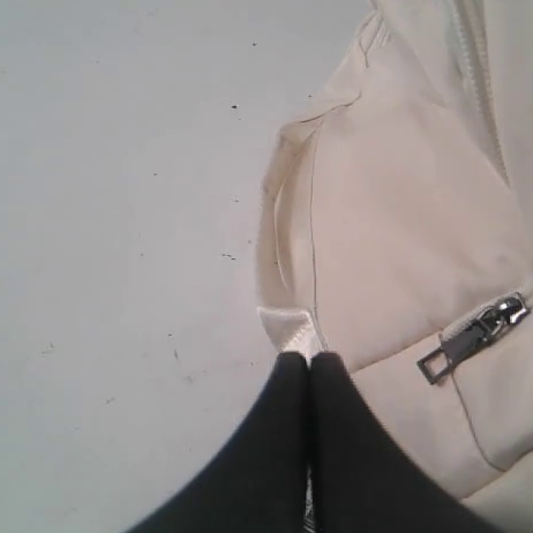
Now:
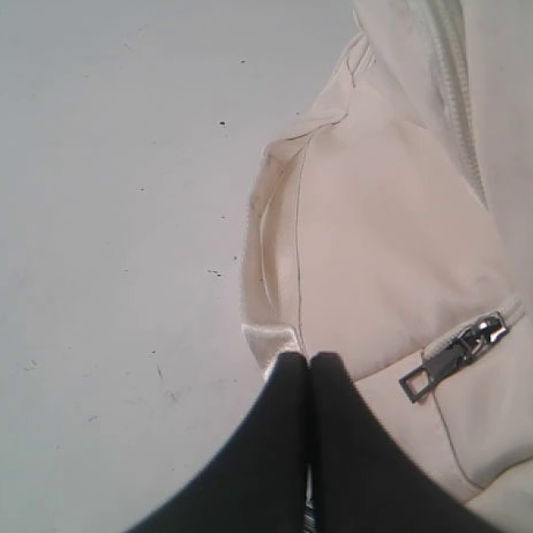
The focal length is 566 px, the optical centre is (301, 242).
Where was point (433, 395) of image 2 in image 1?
[452, 376]
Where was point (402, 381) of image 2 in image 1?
[419, 363]
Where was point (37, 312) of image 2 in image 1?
[54, 297]
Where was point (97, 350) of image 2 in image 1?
[114, 334]
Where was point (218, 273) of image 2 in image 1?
[232, 257]
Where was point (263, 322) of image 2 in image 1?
[278, 305]
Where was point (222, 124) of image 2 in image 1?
[233, 107]
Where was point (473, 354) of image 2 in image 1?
[493, 336]
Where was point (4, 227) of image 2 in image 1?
[19, 214]
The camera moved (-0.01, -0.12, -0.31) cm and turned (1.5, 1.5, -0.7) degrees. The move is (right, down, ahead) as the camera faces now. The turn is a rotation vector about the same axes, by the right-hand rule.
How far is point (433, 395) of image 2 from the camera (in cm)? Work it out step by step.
Same point in image 1: (452, 376)
Lens distortion: small
Corrected for the turn = (452, 376) rotated by (-1.5, -1.5, 0.7) degrees = (435, 393)
Disparity in x = 435 - 433 = 2 px, too small to triangulate
Estimated depth ≈ 19.4 cm
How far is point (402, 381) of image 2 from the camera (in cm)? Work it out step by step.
Same point in image 1: (419, 363)
Lens distortion: small
Corrected for the turn = (419, 363) rotated by (-1.5, -1.5, 0.7) degrees = (403, 379)
Disparity in y = 379 - 381 = -2 px, too small to triangulate
Estimated depth ≈ 20.5 cm
